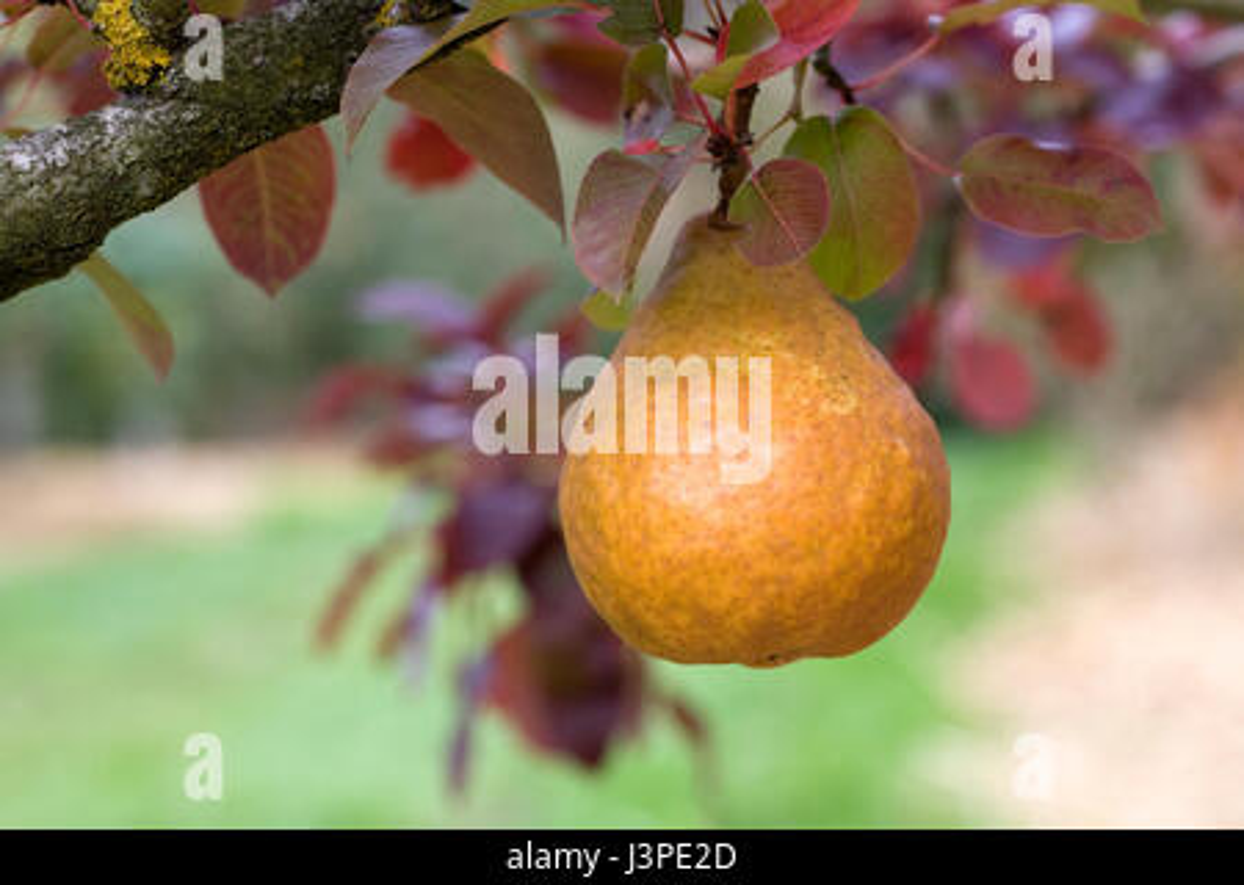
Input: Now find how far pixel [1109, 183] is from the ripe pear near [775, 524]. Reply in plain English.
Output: About 12.2 cm, straight-line.
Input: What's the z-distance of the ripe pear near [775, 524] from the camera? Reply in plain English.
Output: It's 40.6 cm away.
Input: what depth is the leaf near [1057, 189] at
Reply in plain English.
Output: It's about 46.0 cm away.
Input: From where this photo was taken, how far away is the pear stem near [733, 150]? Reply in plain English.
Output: It's roughly 43.6 cm from the lens.
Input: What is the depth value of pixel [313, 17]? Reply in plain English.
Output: 44.0 cm from the camera.
